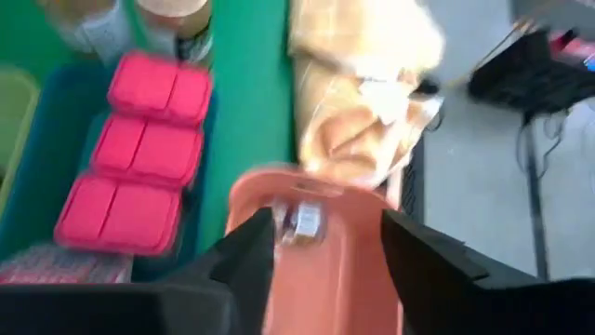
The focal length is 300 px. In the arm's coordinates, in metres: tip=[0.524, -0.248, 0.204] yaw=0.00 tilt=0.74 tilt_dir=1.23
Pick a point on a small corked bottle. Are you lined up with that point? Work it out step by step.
Small corked bottle: pixel (302, 221)
Where the gripper would land if lowered straight down: (267, 246)
Gap right in the picture ≈ 0.035 m
Gap up in the picture ≈ 0.023 m
Picture right, in the arm's axes = (cos(yaw), sin(yaw)) = (cos(0.00), sin(0.00)) = (1.000, 0.000)
Picture up, in the arm's axes = (-sin(yaw), cos(yaw)) = (0.000, 1.000)
Move = gap right * picture right + gap up * picture up = 0.035 * (1.000, 0.000) + 0.023 * (0.000, 1.000) = (0.035, 0.023) m
Goal = tip + move = (0.524, -0.248) + (0.035, 0.023) = (0.559, -0.225) m
Distance to move = sqrt(0.035^2 + 0.023^2) = 0.042 m
Lined up (within 0.02 m)? 0.042 >= 0.02, so no
